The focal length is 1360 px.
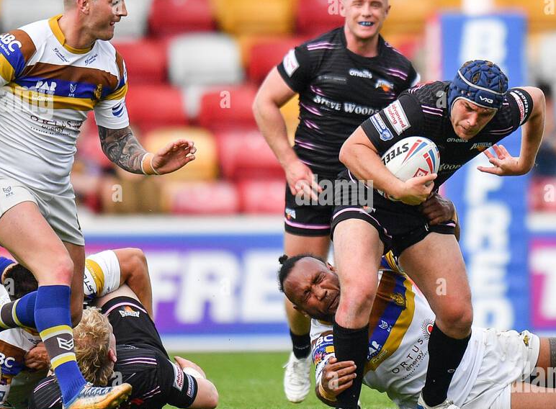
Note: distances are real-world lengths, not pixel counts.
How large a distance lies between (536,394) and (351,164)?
1461mm

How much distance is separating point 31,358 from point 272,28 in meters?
9.51

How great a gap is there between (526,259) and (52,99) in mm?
5545

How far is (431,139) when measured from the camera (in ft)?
21.2

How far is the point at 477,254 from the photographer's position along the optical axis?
11.2 meters

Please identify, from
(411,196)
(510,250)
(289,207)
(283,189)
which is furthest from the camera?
(283,189)

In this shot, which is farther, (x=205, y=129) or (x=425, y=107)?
(x=205, y=129)

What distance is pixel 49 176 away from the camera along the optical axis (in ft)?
22.3

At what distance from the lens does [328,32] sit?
27.5 ft

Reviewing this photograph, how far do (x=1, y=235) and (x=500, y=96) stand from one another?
2.46 metres

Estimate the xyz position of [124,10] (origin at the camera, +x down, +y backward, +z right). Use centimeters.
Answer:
(-96, -680, -76)

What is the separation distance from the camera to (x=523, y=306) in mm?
11093

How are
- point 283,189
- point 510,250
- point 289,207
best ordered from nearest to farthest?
point 289,207
point 510,250
point 283,189

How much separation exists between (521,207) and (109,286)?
16.2 feet

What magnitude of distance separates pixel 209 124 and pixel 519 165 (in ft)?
26.6

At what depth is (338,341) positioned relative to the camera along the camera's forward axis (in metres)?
6.26

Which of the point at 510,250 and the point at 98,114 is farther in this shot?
the point at 510,250

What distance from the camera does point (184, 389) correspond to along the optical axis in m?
6.96

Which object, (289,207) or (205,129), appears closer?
(289,207)

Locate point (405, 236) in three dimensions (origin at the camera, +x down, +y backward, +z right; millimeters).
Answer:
(153, -6471, 611)

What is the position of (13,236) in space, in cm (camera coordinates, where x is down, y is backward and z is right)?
(15, -650, -125)

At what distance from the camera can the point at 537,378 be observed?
673 cm

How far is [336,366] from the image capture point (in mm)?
6256
